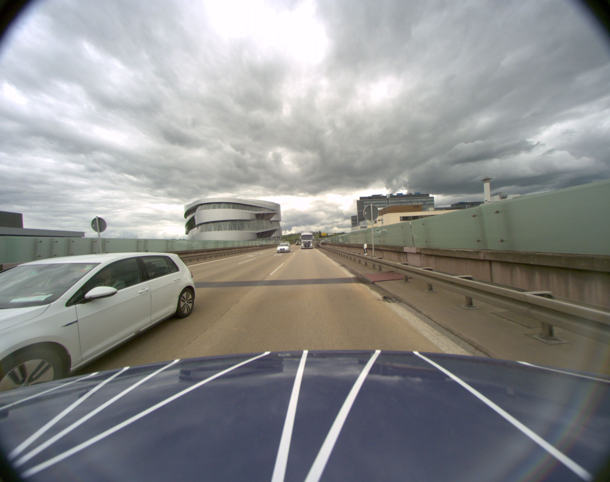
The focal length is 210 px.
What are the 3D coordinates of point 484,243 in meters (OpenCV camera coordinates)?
(4.06, 0.00, 4.89)

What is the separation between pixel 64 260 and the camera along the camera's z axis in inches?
390

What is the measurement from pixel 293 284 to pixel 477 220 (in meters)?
6.14

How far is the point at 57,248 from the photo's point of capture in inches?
375

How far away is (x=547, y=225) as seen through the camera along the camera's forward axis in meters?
3.52

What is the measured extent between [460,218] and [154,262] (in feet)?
23.2

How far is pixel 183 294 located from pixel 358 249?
551 inches

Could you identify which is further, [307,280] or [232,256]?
[232,256]

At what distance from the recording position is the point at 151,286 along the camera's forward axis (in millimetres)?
3755

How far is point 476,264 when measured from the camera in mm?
4918

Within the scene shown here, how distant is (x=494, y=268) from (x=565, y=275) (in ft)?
4.39

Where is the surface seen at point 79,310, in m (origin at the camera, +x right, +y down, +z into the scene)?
(-2.72, 0.81, 2.57)

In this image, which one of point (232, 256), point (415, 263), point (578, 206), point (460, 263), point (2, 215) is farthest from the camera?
point (2, 215)

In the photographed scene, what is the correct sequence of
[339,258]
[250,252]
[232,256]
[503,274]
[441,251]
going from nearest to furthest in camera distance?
[503,274], [441,251], [339,258], [232,256], [250,252]

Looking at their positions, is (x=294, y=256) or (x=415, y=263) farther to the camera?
(x=294, y=256)

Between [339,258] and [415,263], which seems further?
[339,258]

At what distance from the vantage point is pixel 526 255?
3951 mm

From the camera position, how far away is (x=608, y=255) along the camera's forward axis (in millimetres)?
2829

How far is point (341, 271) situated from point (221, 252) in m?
17.8

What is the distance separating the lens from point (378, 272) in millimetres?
9286

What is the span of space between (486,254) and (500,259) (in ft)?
1.81

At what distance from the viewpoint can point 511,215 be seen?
4175mm

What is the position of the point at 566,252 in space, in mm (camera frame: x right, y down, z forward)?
(4019, 139, 3312)
